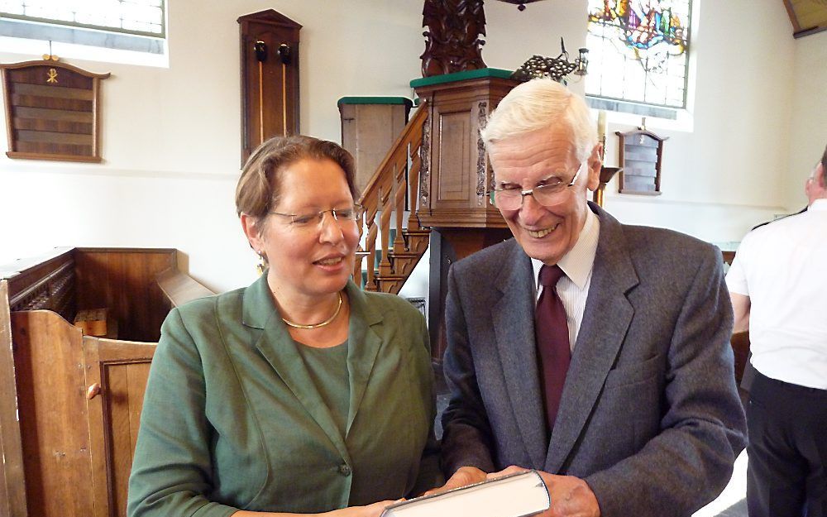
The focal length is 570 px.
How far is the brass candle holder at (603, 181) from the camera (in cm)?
519.1
